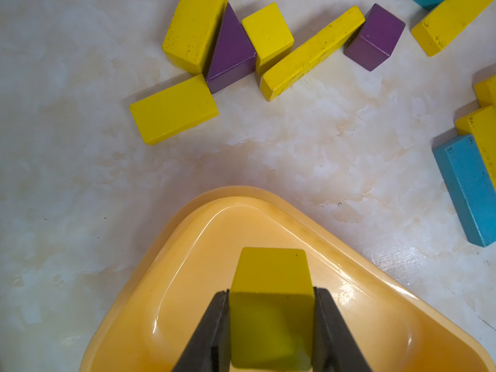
**Question:** Which direction, left or right from the camera's perspective, does the yellow cube located at (272,292) travel if someone pushes it directly away from the yellow block located at (434,32)?
**Answer:** Left

**Question:** If the only one of the yellow block located at (434,32) and the yellow cube located at (272,292) left unmoved is the one nearest the lens, is the yellow block located at (434,32) left unmoved?
**Answer:** No

**Question:** A cursor meant for the yellow cube located at (272,292) was placed on the yellow block located at (434,32) by mistake. Which direction, as seen in this photo, corrects it: left or right?
**Answer:** Left

**Question:** If the camera faces along -z, as in OpenGL, which would have the larger z coordinate, the purple cube located at (370,47) or the yellow cube located at (272,292)?
**Answer:** The yellow cube

